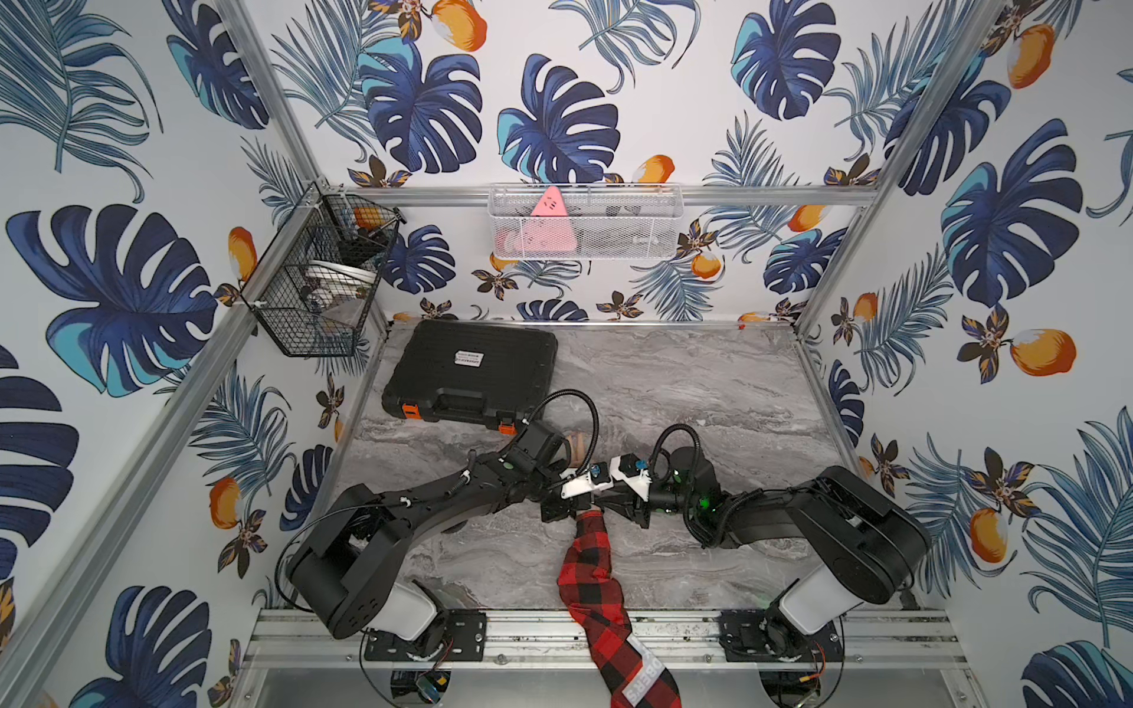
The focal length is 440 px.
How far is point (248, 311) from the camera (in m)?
0.709
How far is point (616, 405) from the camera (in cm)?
107.3
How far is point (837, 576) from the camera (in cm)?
49.5
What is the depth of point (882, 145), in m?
0.888
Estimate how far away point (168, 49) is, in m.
0.612
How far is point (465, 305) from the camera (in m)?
1.250
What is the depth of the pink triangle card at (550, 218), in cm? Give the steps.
Real span ≈ 13.5 cm
Edge pixels: (550, 185), (550, 252)
Span in pixels = 252 − 185 = 67 px
Depth = focal length × real span ÷ span in pixels = 440 × 13.5 ÷ 67 = 88.7 cm
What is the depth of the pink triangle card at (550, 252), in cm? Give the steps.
Real span ≈ 10.0 cm
Edge pixels: (526, 252), (574, 252)
Span in pixels = 574 − 526 = 48 px
Depth = focal length × real span ÷ span in pixels = 440 × 10.0 ÷ 48 = 91.7 cm
